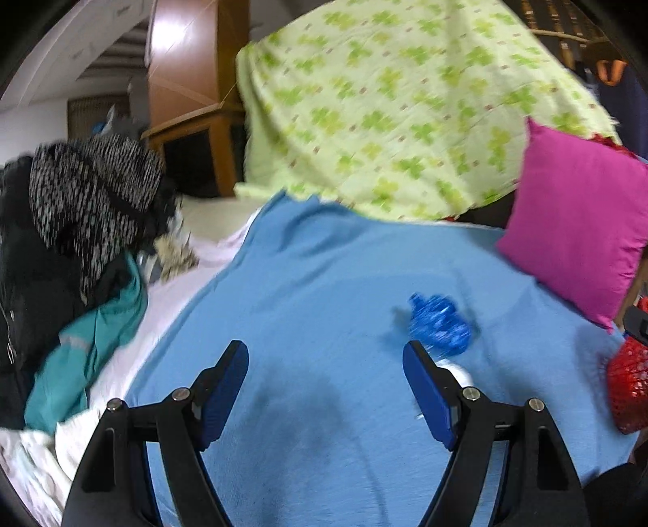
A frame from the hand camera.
**quick q: the point at (306, 435) under 57 centimeters from the cam? Reply YES or NO.**
YES

**How far is the point at (322, 427) from me, looking through this camera? Use centimetres.**
24.2 centimeters

**What is the direct line distance between the point at (322, 427) and the point at (491, 252)? Use centimetres.**
59.6 centimeters

**What's the camera's distance to the point at (469, 406)? Use centimetres.**
6.4 centimeters

**How far is the point at (491, 252) from where the picture was taken? Use centimetres.**
55.3 centimeters

**From this vantage point, how far off is the point at (359, 415)? Use centimetres.**
25.1 centimeters

**how far away is the point at (208, 129) from the point at (359, 415)
Use centimetres.**
102.6 centimeters

